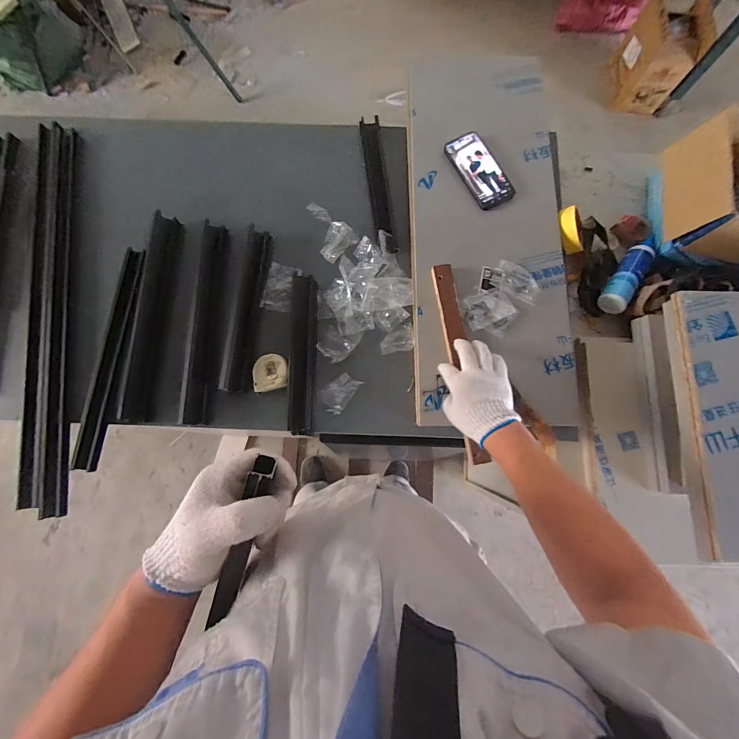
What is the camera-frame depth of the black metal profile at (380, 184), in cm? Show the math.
Opposite edges: (369, 122), (388, 249)
True span parallel to the image plane ≈ 26.3 cm
Apparent span = √((388 − 369)² + (249 − 122)²) = 128 px
Focal length ≈ 350 px
Distance = focal length × true span / apparent span = 350 × 26.3 / 128 = 71.9 cm
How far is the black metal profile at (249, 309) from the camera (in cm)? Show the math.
Opposite edges: (260, 230), (233, 393)
True span parallel to the image plane ≈ 31.7 cm
Apparent span = √((260 − 233)² + (393 − 230)²) = 165 px
Distance = focal length × true span / apparent span = 350 × 31.7 / 165 = 67.2 cm
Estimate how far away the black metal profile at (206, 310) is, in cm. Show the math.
Opposite edges: (218, 226), (192, 426)
True span parallel to the image plane ≈ 37.4 cm
Apparent span = √((218 − 192)² + (426 − 226)²) = 202 px
Distance = focal length × true span / apparent span = 350 × 37.4 / 202 = 64.8 cm
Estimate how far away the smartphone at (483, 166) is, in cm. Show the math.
Opposite edges: (457, 137), (501, 205)
True span parallel to the image plane ≈ 16.2 cm
Apparent span = √((501 − 457)² + (205 − 137)²) = 81 px
Distance = focal length × true span / apparent span = 350 × 16.2 / 81 = 70.0 cm
